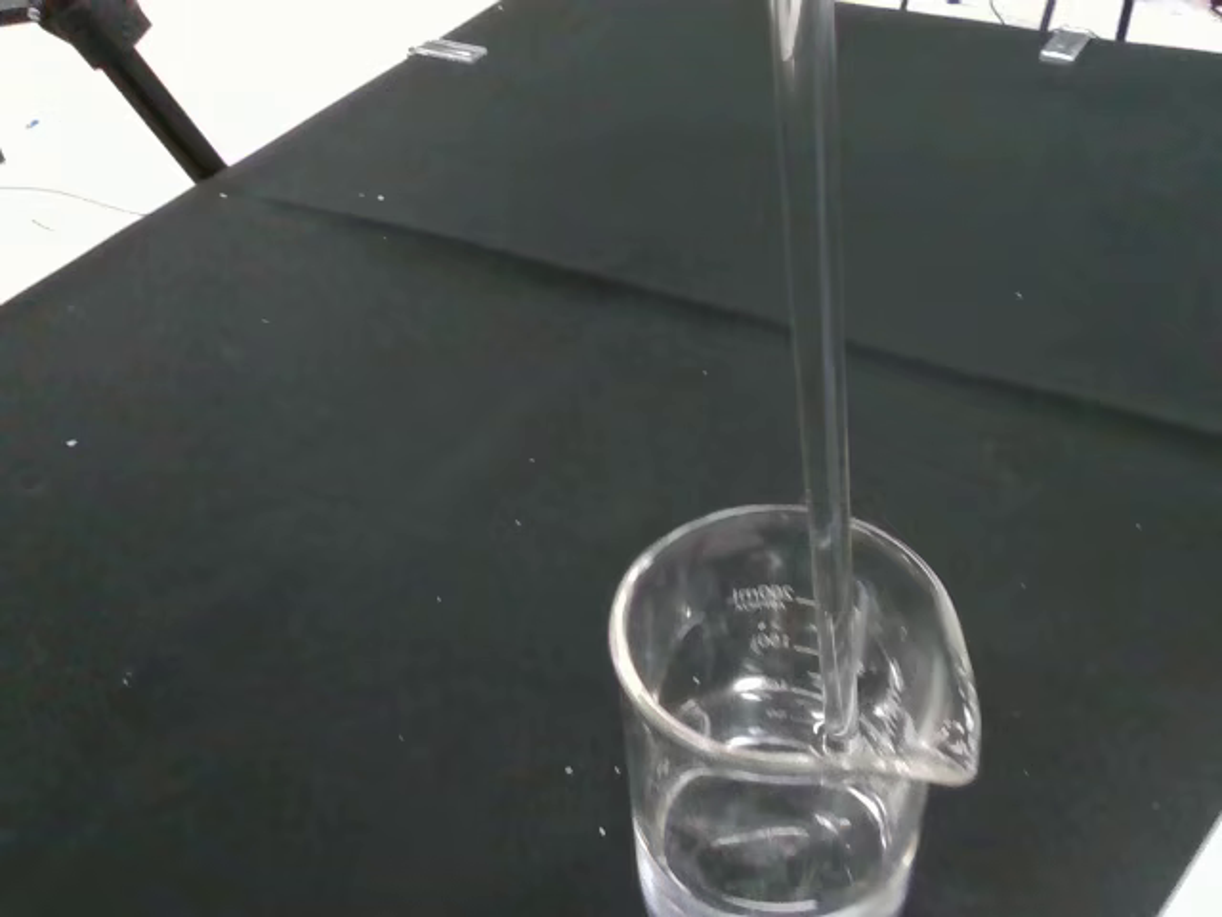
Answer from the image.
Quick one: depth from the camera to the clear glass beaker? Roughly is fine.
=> The camera is 24cm from the clear glass beaker.
